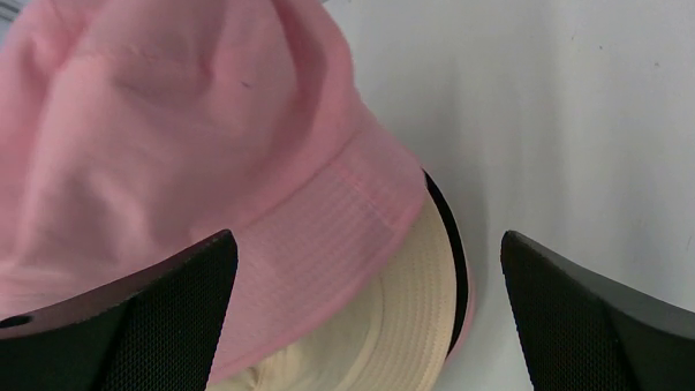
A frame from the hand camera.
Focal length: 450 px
> In this frame rotated by 180 degrees, is the brim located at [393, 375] to the right or left of the pink hat located at [180, 104]?
left
> If columns are counted from the image's left edge, is the brim's column number minus the pink hat located at [180, 104]'s positive or negative?
positive
> If they were exactly equal in size, which would fill less of the frame: the pink hat located at [180, 104] or the brim?
the brim
> If the pink hat located at [180, 104] and the brim swapped places, would the pink hat located at [180, 104] end up closer to the camera than it is now?
no
